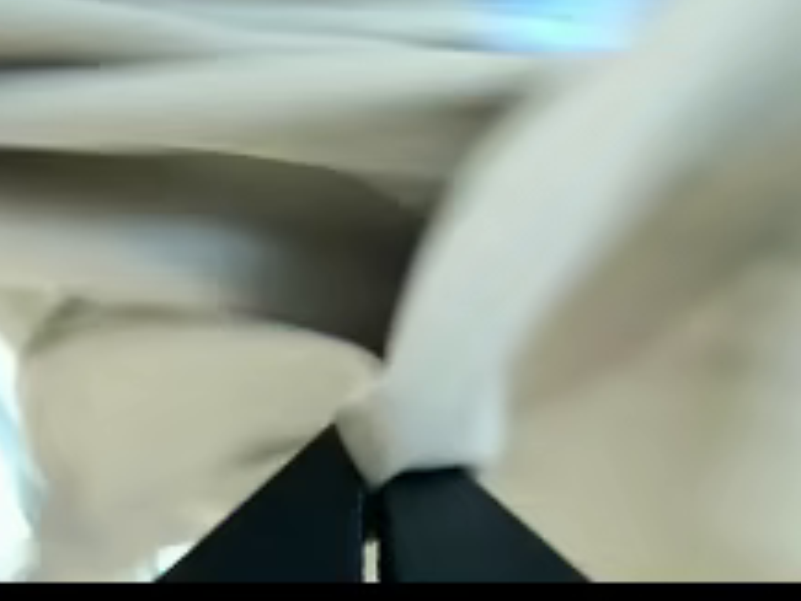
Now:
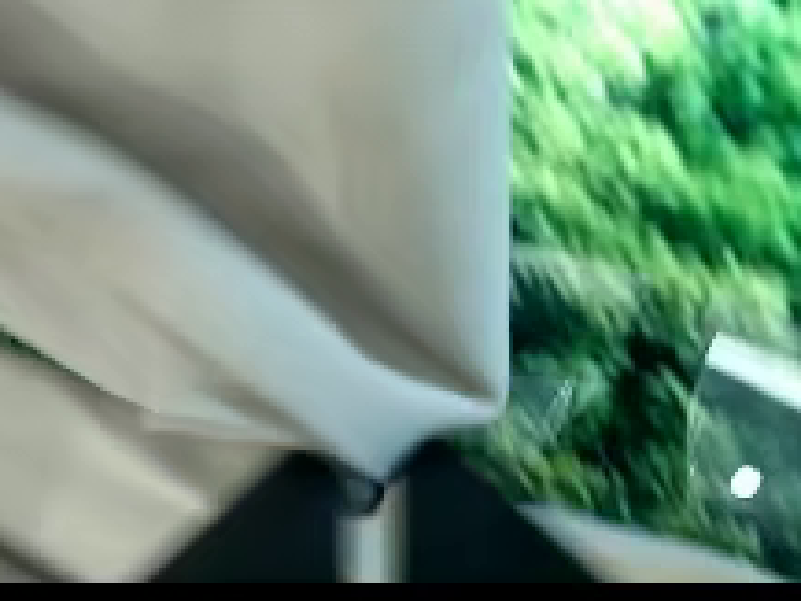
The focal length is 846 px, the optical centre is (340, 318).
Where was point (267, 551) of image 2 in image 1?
on the gripper
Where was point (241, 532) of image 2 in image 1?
on the gripper
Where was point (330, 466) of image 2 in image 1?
on the gripper
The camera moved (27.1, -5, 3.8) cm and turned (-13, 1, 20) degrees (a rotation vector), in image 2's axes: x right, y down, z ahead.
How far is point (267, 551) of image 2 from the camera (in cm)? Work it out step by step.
In image 1: it moves with the camera, so can't triangulate
Estimated depth ≈ 10.7 cm
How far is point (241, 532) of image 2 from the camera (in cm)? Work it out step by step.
In image 1: it moves with the camera, so can't triangulate
Estimated depth ≈ 11.1 cm
